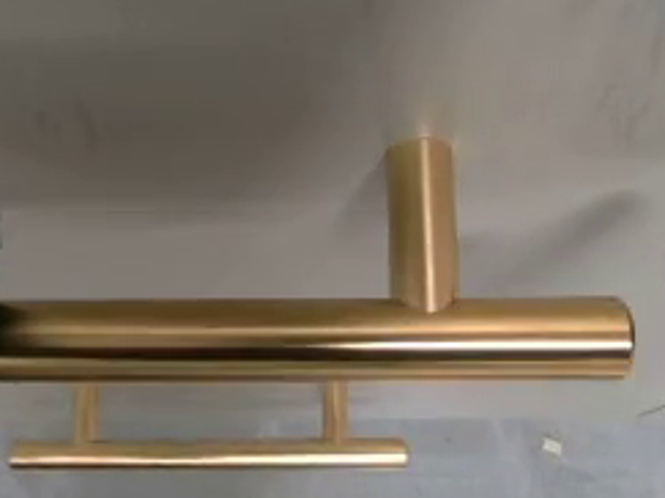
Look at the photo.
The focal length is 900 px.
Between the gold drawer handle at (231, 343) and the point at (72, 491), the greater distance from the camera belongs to the point at (72, 491).
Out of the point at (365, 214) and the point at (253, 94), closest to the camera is the point at (253, 94).
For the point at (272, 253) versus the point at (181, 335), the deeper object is the point at (272, 253).
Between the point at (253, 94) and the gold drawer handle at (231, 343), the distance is 3.5 centimetres.
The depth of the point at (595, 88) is 13.1 centimetres.
